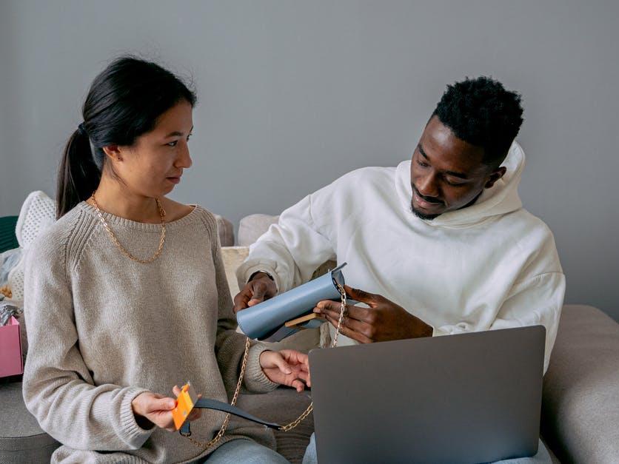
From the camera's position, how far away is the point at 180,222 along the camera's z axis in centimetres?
129

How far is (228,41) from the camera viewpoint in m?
2.36

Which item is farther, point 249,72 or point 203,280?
point 249,72

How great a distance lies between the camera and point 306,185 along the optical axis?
2480 mm

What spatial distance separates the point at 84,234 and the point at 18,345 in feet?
1.41

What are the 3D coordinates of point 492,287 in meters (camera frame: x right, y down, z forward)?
(0.44, 0.13, 1.54)

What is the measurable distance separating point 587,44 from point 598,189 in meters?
0.56

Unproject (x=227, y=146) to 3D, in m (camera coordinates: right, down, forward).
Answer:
(-0.30, -0.32, 2.43)

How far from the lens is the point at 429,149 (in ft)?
4.70

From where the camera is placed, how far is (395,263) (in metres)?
1.59

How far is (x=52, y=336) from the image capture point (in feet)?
3.59

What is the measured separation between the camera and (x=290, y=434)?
1593 mm

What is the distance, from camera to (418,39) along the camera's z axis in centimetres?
240

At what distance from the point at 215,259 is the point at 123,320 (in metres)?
0.26

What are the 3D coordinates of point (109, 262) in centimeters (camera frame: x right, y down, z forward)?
(-35, 5, 117)

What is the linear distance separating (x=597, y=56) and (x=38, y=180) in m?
2.15

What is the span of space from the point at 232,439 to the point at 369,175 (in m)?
0.76

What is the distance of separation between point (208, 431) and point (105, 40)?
162 centimetres

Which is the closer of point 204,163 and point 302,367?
point 302,367

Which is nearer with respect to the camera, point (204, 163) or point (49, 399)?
point (49, 399)

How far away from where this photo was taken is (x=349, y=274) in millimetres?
1590
